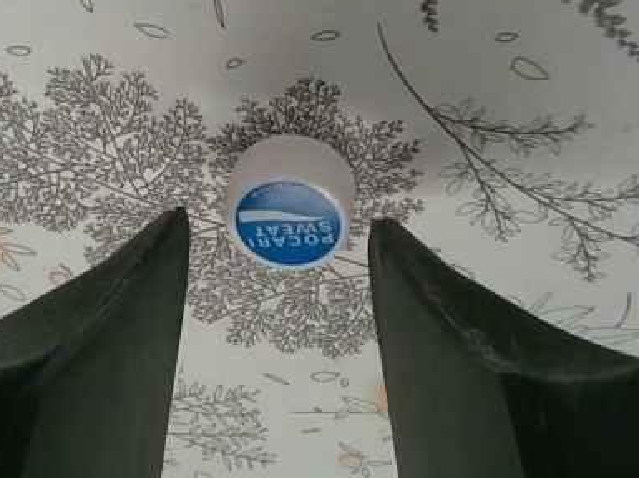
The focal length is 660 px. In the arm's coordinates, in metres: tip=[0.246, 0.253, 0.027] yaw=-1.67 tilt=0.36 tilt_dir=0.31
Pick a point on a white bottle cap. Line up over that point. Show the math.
White bottle cap: at (291, 195)
Spot straight below the gripper: (277, 227)
Error right in the image ≈ 0.003 m
Error up in the image ≈ 0.010 m
Image right, in the arm's axes = (cos(yaw), sin(yaw)) = (cos(-1.67), sin(-1.67)) = (-0.099, -0.995)
Image up, in the arm's axes = (-sin(yaw), cos(yaw)) = (0.995, -0.099)
Move = error right × image right + error up × image up = 0.003 × (-0.099, -0.995) + 0.010 × (0.995, -0.099) = (0.010, -0.004) m
Goal = tip + move = (0.246, 0.253) + (0.010, -0.004) = (0.256, 0.249) m
Distance to move = √(0.010² + (-0.004)²) = 0.011 m
Already lined up (within 0.02 m)? 0.011 < 0.02, so yes
